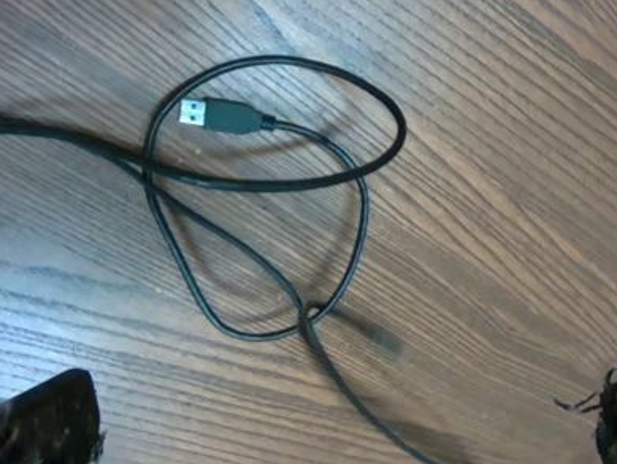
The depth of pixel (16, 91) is 249 mm.
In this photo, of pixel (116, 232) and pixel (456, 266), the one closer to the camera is pixel (116, 232).
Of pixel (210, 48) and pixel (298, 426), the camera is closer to pixel (210, 48).
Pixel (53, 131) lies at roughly 256 mm from the camera.
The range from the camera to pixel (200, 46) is 260 mm.
